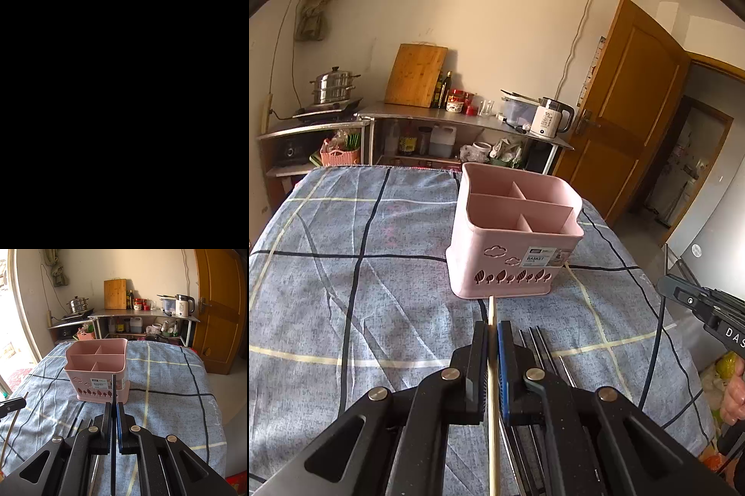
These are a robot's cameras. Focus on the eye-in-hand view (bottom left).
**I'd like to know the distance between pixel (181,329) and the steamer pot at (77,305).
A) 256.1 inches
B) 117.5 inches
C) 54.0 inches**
C

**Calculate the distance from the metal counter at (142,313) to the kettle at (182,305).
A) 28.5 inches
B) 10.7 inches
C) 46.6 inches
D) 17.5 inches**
D

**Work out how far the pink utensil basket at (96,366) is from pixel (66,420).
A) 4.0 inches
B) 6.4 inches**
B

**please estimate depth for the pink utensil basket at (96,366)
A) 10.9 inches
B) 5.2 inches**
A

